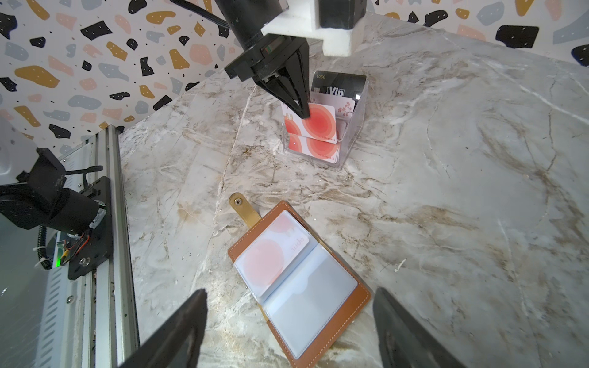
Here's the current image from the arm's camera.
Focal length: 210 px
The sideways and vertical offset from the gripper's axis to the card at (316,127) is 1.6 inches to the right and 0.8 inches up.
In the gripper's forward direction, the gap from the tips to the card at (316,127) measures 9.4 inches.
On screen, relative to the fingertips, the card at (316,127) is higher.
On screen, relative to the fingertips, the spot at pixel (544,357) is lower.
